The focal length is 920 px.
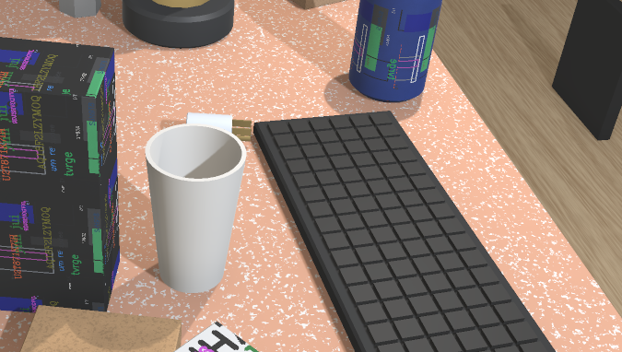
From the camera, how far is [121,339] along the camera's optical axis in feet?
1.866

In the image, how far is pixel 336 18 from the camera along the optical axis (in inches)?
39.74

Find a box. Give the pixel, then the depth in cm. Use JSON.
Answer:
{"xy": [30, 170], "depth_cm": 54.1}

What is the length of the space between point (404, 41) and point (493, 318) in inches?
11.88

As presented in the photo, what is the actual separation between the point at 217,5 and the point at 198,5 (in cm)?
1.9

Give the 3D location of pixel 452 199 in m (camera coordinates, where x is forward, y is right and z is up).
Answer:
(0.764, 0.118, -0.020)

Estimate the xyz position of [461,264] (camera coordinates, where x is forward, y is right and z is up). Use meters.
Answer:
(0.671, 0.110, -0.065)

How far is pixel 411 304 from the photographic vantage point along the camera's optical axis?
63.3cm

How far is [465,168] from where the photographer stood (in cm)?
80.3

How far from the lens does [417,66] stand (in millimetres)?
856

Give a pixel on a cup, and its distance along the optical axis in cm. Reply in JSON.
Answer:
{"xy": [193, 203], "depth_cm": 58.4}

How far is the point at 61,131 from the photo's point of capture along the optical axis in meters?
0.524

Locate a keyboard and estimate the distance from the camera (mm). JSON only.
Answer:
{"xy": [409, 271], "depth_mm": 660}

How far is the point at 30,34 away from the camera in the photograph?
91.1 cm

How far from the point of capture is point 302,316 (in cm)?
63.5

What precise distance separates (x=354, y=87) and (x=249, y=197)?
0.201 m

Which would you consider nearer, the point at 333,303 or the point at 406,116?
the point at 333,303

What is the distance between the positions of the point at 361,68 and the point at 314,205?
0.204 metres
